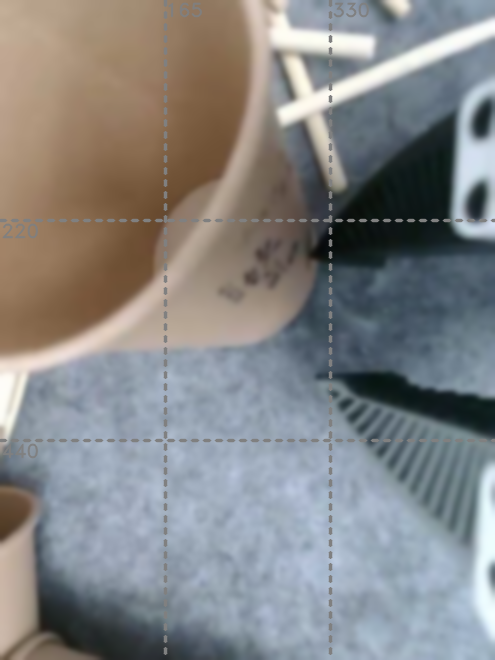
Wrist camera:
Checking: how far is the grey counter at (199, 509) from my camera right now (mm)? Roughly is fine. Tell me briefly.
Around 146 millimetres.

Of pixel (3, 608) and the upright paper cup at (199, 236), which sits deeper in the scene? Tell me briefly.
Pixel (3, 608) is the farther one.

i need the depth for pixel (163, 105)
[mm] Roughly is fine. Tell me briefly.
Around 104 millimetres.

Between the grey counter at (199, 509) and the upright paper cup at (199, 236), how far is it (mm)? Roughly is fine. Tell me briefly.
Approximately 114 millimetres.

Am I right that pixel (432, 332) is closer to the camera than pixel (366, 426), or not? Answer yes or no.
no

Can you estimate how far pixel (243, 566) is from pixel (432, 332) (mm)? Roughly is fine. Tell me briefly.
Around 85 millimetres.

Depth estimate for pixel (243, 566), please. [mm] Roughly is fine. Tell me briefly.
It's roughly 143 millimetres from the lens.

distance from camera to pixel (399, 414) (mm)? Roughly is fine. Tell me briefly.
93 millimetres from the camera.

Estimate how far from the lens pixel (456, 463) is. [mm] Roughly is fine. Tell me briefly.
Pixel (456, 463) sits about 80 millimetres away.

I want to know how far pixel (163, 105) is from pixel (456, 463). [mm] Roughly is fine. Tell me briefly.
Looks like 89 millimetres.

